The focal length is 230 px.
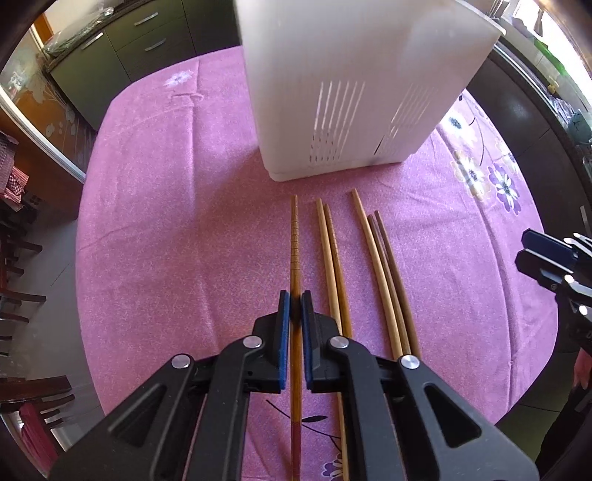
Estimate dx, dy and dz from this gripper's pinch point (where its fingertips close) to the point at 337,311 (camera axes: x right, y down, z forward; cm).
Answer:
(3.0, 1.2, 1.8)

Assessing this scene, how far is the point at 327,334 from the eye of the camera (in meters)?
0.087

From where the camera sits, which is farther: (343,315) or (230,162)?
(230,162)

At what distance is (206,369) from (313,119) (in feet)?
0.416

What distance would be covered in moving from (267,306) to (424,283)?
122mm

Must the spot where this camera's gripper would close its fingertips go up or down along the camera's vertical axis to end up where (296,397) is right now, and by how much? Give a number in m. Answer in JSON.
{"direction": "down", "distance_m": 0.058}

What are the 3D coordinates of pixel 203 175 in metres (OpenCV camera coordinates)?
(-0.077, -0.057, 0.177)

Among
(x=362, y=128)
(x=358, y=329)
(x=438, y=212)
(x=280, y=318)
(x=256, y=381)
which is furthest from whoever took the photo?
(x=438, y=212)

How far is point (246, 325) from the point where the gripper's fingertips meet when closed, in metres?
0.043

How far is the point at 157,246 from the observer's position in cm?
16.0

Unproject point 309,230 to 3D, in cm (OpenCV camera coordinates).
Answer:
(1.2, -0.9, 16.7)

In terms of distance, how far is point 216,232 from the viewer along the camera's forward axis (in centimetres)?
16.5

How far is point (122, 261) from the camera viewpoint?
156mm

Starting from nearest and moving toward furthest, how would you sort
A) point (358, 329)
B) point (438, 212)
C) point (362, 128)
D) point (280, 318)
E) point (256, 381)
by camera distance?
point (256, 381)
point (280, 318)
point (362, 128)
point (358, 329)
point (438, 212)

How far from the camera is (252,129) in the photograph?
0.192 meters

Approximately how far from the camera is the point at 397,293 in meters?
0.155

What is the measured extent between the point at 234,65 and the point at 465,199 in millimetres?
320

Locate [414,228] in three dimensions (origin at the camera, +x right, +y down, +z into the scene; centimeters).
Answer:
(10.0, -1.2, 16.9)

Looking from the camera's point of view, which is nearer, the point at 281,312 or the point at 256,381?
the point at 256,381

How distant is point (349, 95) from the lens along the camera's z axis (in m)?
0.095

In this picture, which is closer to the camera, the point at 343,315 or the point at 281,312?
the point at 281,312

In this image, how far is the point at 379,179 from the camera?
0.592 feet

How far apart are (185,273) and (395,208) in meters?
0.173

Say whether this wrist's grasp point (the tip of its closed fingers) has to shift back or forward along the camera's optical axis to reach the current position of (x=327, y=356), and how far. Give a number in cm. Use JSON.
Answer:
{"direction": "back", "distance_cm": 5.5}

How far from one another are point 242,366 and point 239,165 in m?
0.158

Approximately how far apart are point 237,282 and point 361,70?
0.149 meters

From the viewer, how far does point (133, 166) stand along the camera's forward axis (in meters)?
0.181
